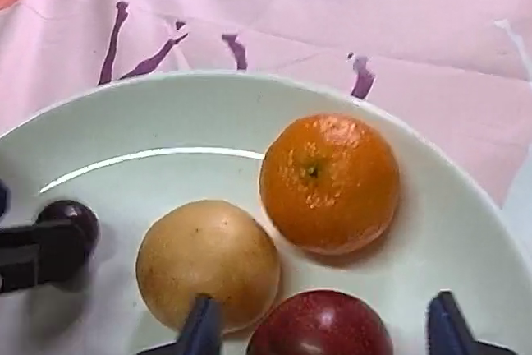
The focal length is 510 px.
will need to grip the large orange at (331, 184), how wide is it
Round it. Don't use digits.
four centimetres

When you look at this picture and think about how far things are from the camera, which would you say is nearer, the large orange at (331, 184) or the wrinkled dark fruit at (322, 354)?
the wrinkled dark fruit

